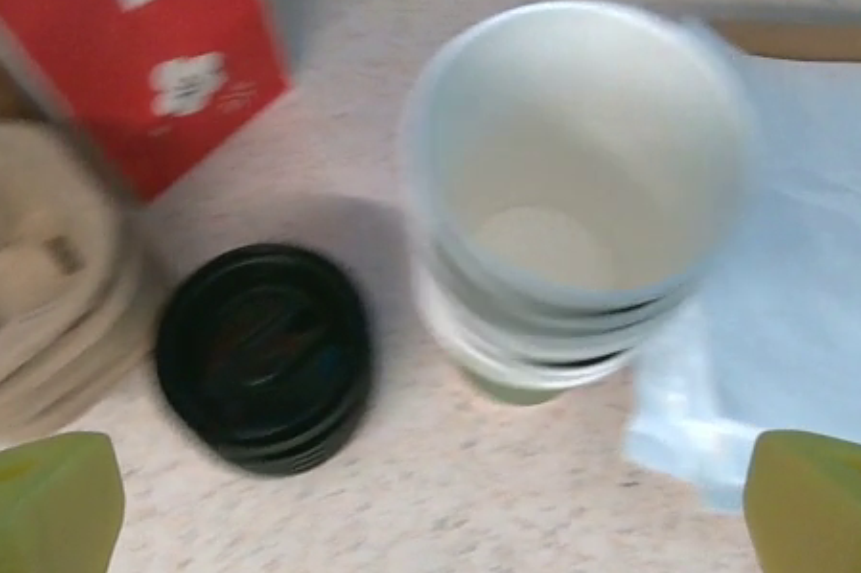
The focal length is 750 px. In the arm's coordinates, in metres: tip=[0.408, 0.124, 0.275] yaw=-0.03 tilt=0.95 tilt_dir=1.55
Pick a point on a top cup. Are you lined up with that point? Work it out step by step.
Top cup: at (560, 100)
Spot straight below the gripper: (440, 557)
Error right in the image: about 0.040 m
Error up in the image: about 0.117 m
Image right, in the arm's axes = (cos(yaw), sin(yaw)) = (cos(-0.03), sin(-0.03)) = (1.000, -0.030)
Image up, in the arm's axes = (-sin(yaw), cos(yaw)) = (0.030, 1.000)
Move = error right * image right + error up * image up = 0.040 * (1.000, -0.030) + 0.117 * (0.030, 1.000) = (0.044, 0.116) m
Target = tip + move = (0.408, 0.124) + (0.044, 0.116) = (0.452, 0.240) m
Distance to move = sqrt(0.044^2 + 0.116^2) = 0.124 m
Lined up (within 0.02 m)? 0.124 >= 0.02, so no
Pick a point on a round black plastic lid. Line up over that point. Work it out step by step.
Round black plastic lid: at (261, 359)
Spot straight below the gripper: (440, 557)
Error right in the image: about -0.072 m
Error up in the image: about 0.074 m
Image right, in the arm's axes = (cos(yaw), sin(yaw)) = (cos(-0.03), sin(-0.03)) = (1.000, -0.030)
Image up, in the arm's axes = (-sin(yaw), cos(yaw)) = (0.030, 1.000)
Move = error right * image right + error up * image up = -0.072 * (1.000, -0.030) + 0.074 * (0.030, 1.000) = (-0.070, 0.076) m
Target = tip + move = (0.408, 0.124) + (-0.070, 0.076) = (0.338, 0.200) m
Distance to move = sqrt((-0.070)^2 + 0.076^2) = 0.103 m
Already lined up (within 0.02 m)? 0.103 >= 0.02, so no
